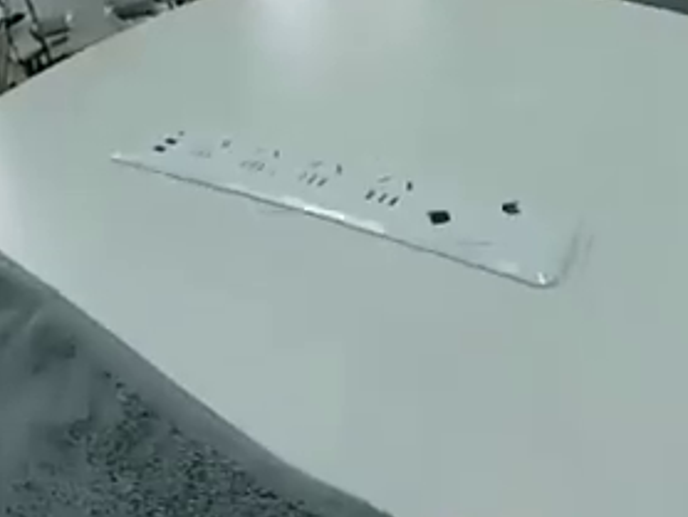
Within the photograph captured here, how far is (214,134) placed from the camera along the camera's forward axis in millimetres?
334

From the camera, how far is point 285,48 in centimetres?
47.4

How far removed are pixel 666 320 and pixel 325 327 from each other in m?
0.13

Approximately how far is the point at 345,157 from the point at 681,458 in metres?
0.22

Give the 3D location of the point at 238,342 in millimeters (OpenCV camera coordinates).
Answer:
(-38, 30, 187)

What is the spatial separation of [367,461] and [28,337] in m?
0.14

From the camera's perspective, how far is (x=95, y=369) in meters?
0.17

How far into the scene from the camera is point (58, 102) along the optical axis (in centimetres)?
48.8

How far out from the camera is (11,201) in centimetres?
31.8

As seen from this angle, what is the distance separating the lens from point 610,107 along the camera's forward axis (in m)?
0.31

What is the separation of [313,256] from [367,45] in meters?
0.30

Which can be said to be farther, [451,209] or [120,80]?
[120,80]

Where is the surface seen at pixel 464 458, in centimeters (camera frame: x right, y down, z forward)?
(3.5, 5.7, 14.1)

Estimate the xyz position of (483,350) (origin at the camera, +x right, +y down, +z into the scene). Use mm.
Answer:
(47, 30, 170)

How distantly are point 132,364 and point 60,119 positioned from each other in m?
0.37

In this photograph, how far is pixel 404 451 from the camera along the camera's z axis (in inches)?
5.70

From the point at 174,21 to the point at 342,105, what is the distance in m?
0.53

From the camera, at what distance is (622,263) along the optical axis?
194 millimetres

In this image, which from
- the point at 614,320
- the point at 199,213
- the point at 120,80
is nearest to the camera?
the point at 614,320

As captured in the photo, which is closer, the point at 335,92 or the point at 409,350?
the point at 409,350

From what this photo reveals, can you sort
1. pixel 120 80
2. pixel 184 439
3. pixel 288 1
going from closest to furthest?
pixel 184 439 < pixel 120 80 < pixel 288 1

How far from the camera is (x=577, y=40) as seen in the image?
429 millimetres
